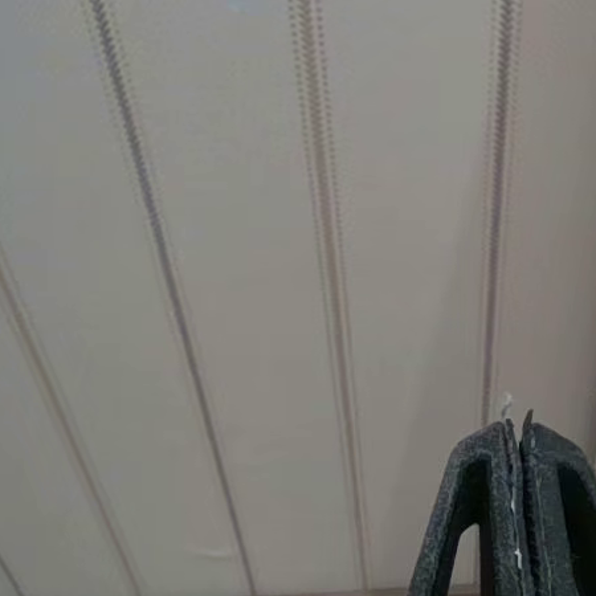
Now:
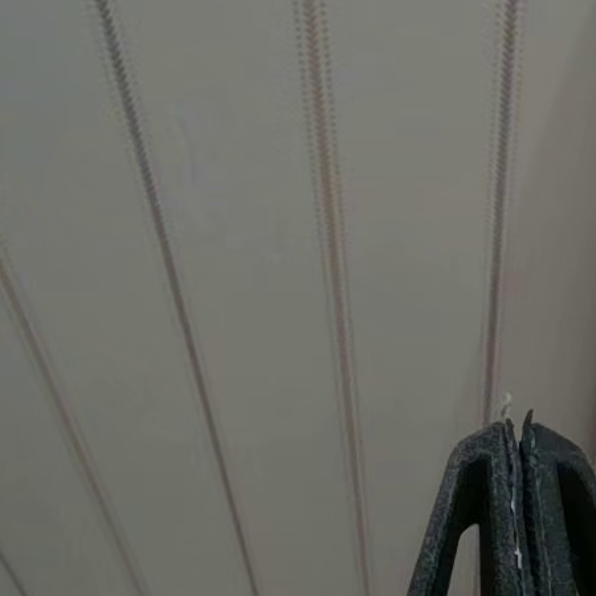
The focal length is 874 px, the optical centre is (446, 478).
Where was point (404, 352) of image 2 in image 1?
[396, 143]
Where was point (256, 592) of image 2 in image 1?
[226, 484]
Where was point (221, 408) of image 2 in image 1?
[175, 223]
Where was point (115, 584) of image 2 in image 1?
[61, 472]
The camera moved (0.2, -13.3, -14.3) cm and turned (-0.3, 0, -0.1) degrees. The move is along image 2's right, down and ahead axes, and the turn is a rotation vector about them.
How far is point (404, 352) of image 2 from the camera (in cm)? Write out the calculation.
In image 1: (396, 143)
Lens distortion: small
With the camera's turn undone = (396, 143) rotated by (0.3, 0, 0.1) degrees = (396, 138)
Parallax in y = 138 - 352 = -214 px
Pixels from centre = 138 - 478 = -340 px
Depth = (focal length * move down - pixels from centre * move ahead) / parallax = (874 * (-13.3) - (-340) * (-14.3)) / (-214) = (-11624.2 - 4862) / (-214) = -16486.2 / (-214) = 77.0 cm
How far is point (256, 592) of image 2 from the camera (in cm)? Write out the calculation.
In image 1: (226, 484)
Lens distortion: small
With the camera's turn undone = (226, 484) rotated by (0.3, 0, 0.1) degrees = (226, 479)
Parallax in y = 479 - 592 = -113 px
Pixels from centre = 479 - 478 = 1 px
Depth = (focal length * move down - pixels from centre * move ahead) / parallax = (874 * (-13.3) - 1 * (-14.3)) / (-113) = (-11624.2 - (-14.3)) / (-113) = -11609.9 / (-113) = 102.7 cm
